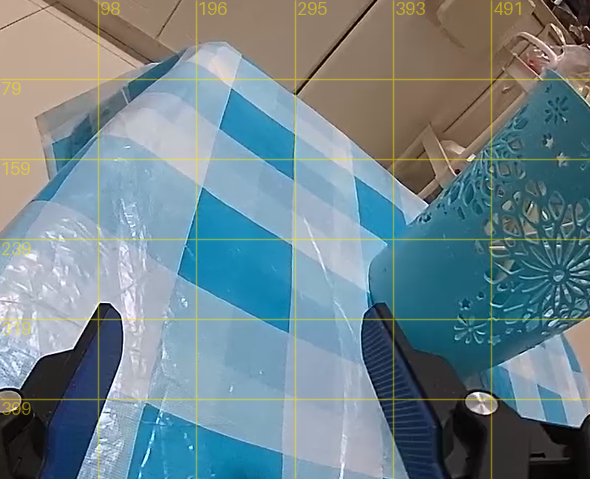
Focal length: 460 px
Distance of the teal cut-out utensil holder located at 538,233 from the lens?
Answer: 0.188 meters
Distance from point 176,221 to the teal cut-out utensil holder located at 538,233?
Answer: 0.162 meters
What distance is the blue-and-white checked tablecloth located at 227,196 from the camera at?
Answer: 0.223 meters
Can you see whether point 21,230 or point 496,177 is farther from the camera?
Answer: point 496,177
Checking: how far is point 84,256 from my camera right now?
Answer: 0.146 meters
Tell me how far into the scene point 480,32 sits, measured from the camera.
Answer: 0.872 meters
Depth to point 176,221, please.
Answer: 0.189 meters
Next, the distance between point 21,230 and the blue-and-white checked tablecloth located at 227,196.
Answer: 0.108 meters
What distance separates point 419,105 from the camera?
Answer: 1.093 meters
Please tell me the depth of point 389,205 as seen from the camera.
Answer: 0.356 meters
